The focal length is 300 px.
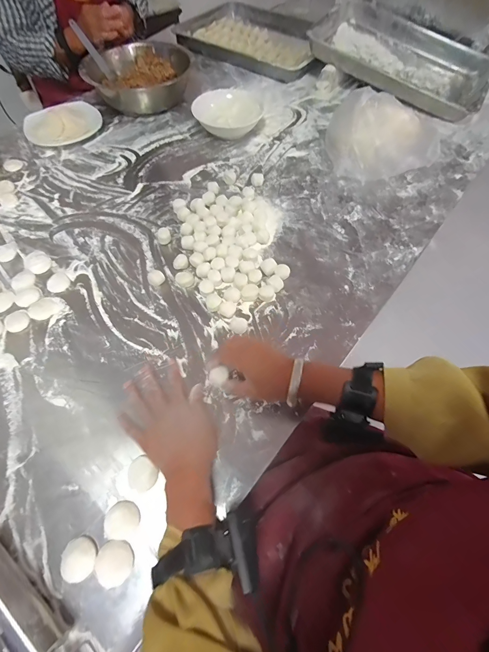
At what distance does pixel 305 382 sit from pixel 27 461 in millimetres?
370

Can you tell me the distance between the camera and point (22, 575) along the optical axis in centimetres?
31.6

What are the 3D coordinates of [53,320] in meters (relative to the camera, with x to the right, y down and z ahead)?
(-0.308, -0.009, 0.479)

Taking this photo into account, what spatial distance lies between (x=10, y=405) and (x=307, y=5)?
5.117ft

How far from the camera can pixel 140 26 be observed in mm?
911

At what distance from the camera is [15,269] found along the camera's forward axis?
0.53 m

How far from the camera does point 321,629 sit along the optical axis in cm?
29.3

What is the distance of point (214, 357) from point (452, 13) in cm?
118.3

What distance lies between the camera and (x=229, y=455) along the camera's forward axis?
0.39 meters

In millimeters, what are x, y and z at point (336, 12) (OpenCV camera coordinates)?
(258, -876, 832)

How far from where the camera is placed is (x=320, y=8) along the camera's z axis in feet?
3.68

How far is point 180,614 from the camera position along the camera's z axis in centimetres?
23.6

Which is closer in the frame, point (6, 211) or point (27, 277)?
point (27, 277)

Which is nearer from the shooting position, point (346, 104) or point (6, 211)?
point (6, 211)

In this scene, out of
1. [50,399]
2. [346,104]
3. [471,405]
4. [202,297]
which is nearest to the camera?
[471,405]

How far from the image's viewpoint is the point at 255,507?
0.42 metres

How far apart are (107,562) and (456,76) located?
1.31 meters

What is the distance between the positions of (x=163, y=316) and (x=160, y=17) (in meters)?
1.92

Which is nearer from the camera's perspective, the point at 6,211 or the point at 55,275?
the point at 55,275

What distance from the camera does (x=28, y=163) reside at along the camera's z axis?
2.232 feet

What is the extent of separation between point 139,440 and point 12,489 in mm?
163

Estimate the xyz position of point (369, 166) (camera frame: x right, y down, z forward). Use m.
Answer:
(0.273, -0.348, 0.648)

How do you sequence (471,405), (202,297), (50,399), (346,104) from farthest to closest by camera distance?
(346,104), (202,297), (50,399), (471,405)
